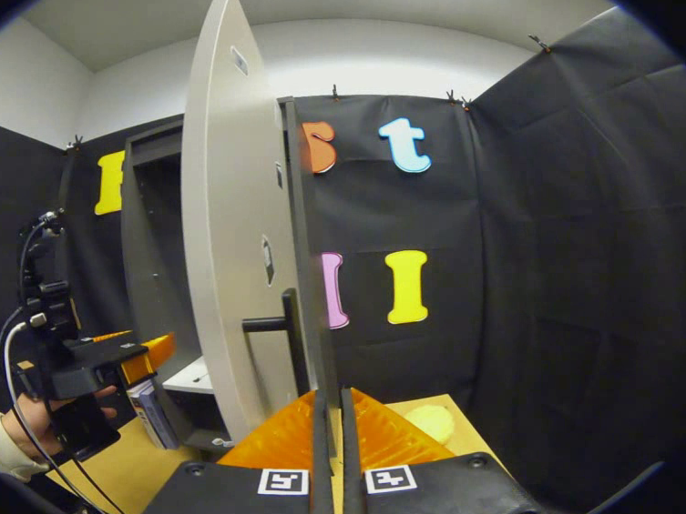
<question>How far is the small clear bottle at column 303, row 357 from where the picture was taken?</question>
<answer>I don't see the small clear bottle anywhere in the frame.</answer>
